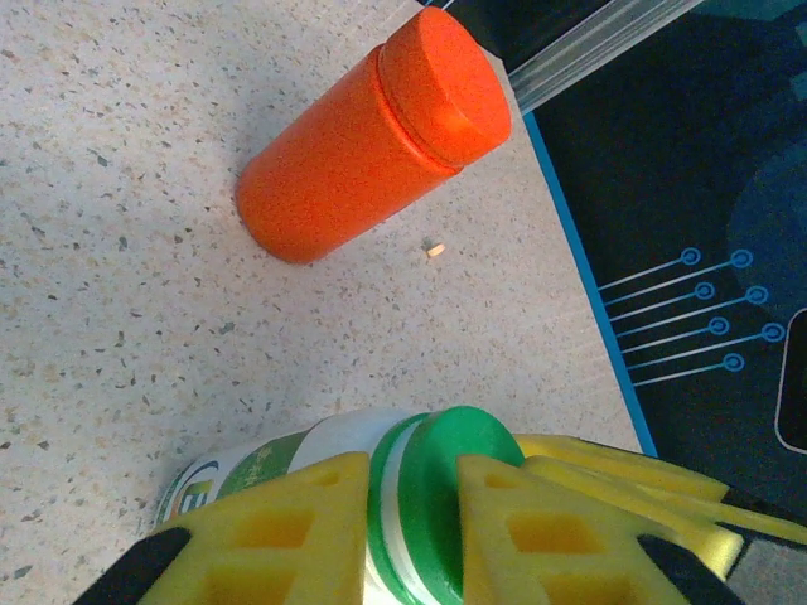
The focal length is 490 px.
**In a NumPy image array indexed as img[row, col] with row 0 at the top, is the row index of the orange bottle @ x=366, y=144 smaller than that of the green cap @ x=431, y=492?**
Yes

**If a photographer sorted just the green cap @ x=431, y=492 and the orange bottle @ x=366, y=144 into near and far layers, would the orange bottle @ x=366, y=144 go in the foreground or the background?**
The background

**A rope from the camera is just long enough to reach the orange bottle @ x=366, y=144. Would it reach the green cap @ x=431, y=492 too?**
Yes

